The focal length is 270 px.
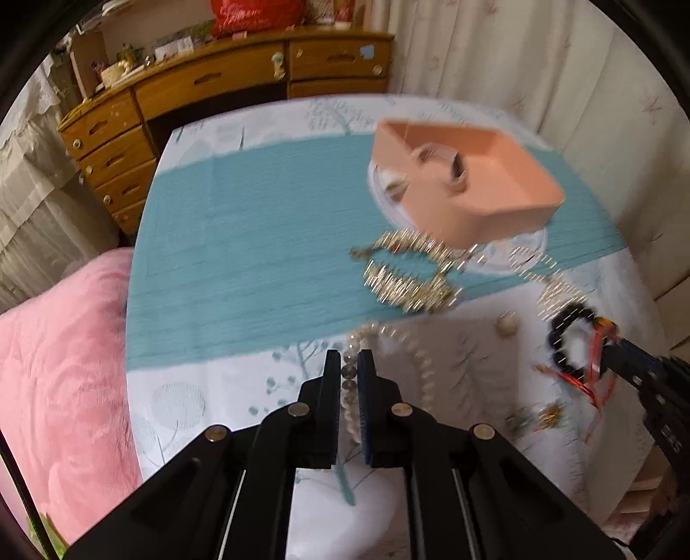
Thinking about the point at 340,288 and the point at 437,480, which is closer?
the point at 437,480

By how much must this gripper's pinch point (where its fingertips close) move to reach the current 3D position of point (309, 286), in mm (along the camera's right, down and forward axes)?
(-23, -38, 51)

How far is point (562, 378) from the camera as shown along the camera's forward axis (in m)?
0.15

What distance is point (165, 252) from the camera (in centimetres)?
18.9

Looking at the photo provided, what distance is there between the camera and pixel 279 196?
0.22m

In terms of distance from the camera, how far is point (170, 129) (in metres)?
0.62

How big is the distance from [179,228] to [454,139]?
0.30 metres

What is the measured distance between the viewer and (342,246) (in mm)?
198

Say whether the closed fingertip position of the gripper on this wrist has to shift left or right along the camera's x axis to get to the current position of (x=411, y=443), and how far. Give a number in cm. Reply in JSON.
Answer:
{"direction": "right", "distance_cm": 1.7}

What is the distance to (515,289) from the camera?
19.0 centimetres

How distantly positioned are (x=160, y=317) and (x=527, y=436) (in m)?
0.28

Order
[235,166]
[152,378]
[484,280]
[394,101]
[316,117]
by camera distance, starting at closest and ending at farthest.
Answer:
[152,378] → [484,280] → [235,166] → [316,117] → [394,101]

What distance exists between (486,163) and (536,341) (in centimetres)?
22.9

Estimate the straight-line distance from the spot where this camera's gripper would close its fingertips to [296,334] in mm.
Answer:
47

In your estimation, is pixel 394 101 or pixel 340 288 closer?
pixel 340 288

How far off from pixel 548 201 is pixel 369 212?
0.21 meters

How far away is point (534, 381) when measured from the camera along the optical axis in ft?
0.51

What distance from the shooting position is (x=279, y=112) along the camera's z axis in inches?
11.96

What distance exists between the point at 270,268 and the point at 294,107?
0.916ft

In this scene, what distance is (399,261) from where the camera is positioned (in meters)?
0.19

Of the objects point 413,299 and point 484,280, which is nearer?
point 413,299

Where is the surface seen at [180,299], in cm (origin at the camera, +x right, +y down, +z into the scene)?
(-12.1, 0.6, 17.1)

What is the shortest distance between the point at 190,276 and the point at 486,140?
1.143ft

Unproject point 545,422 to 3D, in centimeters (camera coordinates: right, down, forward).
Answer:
(15.3, 9.9, 13.8)

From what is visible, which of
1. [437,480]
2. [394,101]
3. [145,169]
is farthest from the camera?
[145,169]

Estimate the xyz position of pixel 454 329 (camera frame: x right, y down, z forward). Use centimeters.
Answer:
(7.7, 2.6, 17.2)

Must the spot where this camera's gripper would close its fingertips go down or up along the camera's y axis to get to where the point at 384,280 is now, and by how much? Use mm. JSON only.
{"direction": "up", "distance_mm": 43}
